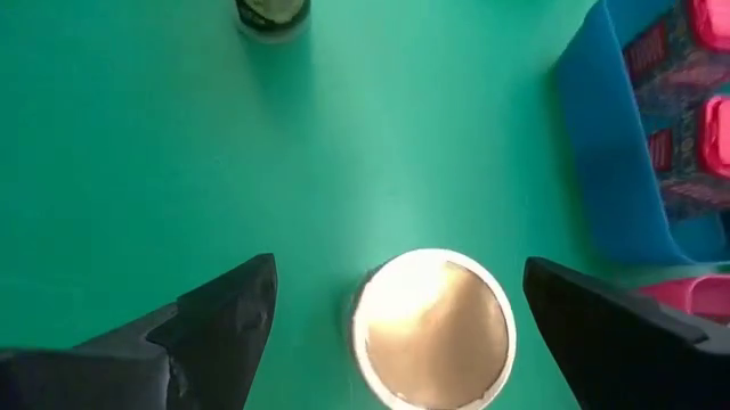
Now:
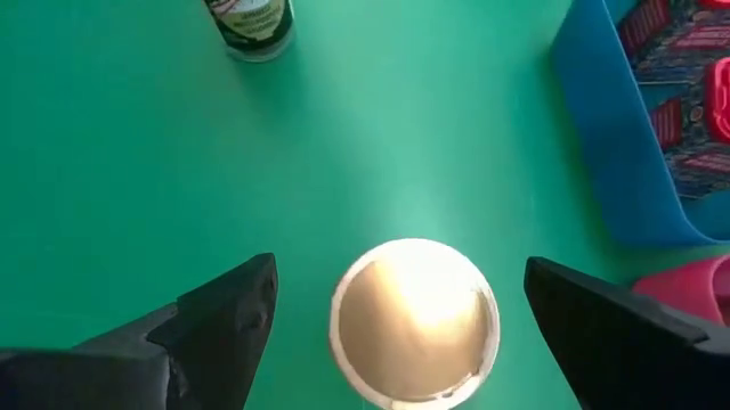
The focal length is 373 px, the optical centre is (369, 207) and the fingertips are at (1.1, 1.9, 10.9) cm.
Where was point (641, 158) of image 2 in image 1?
[635, 180]
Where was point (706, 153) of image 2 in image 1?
[690, 182]
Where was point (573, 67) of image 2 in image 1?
[576, 87]
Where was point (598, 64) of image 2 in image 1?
[602, 87]
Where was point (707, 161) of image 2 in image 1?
[688, 189]
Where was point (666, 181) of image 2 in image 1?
[657, 203]
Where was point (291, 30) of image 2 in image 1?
[307, 17]
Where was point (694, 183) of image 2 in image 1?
[674, 208]
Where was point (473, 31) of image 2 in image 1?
[483, 39]
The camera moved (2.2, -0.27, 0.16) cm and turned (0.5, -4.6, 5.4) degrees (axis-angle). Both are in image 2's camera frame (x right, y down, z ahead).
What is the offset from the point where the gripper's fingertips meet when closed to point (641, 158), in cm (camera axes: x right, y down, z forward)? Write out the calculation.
In image 1: (635, 180)
Lens distortion: small
With the camera's turn undone = (635, 180) rotated by (-0.5, 4.6, -5.4) degrees = (679, 154)
Parallax in x = 679 - 641 = 38 px
Pixels from centre = 679 - 369 = 310 px
Depth = (focal length * move right - pixels from centre * move ahead) / parallax = (373 * 2.2 - 310 * 0.16) / 38 = (820.6 - 49.6) / 38 = 771 / 38 = 20.3 cm
Right of the camera: about 15.0 cm
Down from the camera: about -2.7 cm
Offset = (right, down, depth) - fingertips = (15.0, -2.7, 20.3) - (1.1, 1.9, 10.9) = (13.9, -4.6, 9.4) cm
Would the fingertips close on that exact spot? no
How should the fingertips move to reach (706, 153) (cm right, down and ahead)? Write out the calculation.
In image 1: (690, 182)
Lens distortion: small
With the camera's turn undone = (690, 182) rotated by (-0.5, 4.6, -5.4) degrees = (742, 150)
Parallax in x = 742 - 706 = 36 px
Pixels from centre = 742 - 369 = 373 px
Depth = (focal length * move right - pixels from centre * move ahead) / parallax = (373 * 2.2 - 373 * 0.16) / 36 = (820.6 - 59.68) / 36 = 760.92 / 36 = 21.1 cm
Right of the camera: about 19.4 cm
Down from the camera: about -3.1 cm
Offset = (right, down, depth) - fingertips = (19.4, -3.1, 21.1) - (1.1, 1.9, 10.9) = (18.3, -5.0, 10.2) cm
Would the fingertips close on that exact spot? no
